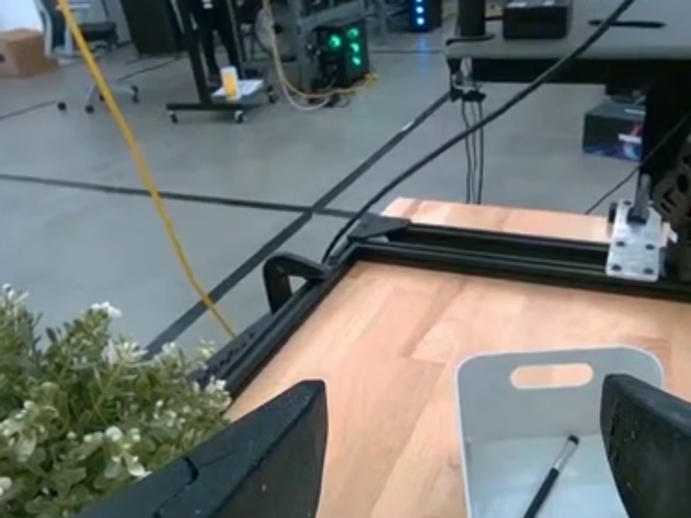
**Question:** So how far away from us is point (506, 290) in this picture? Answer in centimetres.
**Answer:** 63.6 cm

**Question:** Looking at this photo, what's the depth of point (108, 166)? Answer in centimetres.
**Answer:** 414.6 cm

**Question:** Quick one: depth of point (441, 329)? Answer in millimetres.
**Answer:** 591 mm

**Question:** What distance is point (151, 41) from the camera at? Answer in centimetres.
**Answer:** 525.4 cm

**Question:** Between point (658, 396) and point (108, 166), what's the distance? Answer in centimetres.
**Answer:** 440.1 cm

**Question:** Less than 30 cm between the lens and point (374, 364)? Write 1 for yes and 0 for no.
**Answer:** 0

